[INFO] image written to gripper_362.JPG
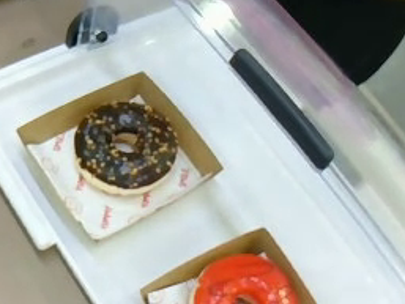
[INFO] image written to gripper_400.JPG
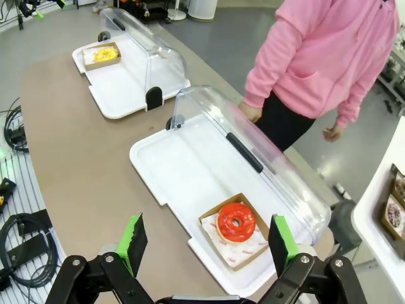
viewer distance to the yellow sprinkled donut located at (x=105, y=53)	76.1 centimeters
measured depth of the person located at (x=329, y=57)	52.0 centimeters
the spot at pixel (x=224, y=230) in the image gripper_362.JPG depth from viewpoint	51.7 centimeters
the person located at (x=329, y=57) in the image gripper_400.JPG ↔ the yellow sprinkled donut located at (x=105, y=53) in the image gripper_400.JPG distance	76.5 centimeters
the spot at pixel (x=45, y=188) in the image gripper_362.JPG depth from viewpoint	48.4 centimeters
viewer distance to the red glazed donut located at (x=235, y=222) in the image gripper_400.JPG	50.9 centimeters
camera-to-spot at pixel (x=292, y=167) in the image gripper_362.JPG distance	57.3 centimeters
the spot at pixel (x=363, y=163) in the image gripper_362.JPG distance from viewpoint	35.7 centimeters
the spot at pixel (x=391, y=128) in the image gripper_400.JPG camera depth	259.4 centimeters
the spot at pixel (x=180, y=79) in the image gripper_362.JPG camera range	59.6 centimeters
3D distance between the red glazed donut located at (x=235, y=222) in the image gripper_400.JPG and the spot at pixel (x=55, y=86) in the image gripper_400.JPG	73.8 centimeters
